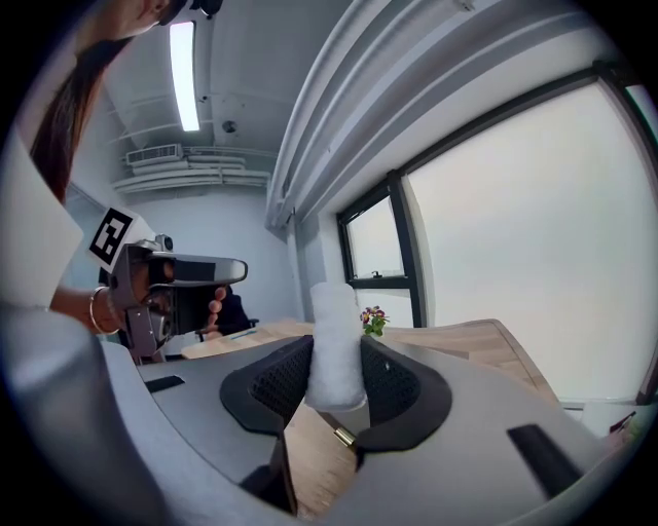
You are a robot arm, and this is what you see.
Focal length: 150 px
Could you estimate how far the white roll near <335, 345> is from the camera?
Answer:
0.3 ft
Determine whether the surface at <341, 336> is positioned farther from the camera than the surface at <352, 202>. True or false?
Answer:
false
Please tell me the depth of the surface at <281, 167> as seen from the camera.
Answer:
3.8 ft
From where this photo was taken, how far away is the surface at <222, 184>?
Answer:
6.6 ft
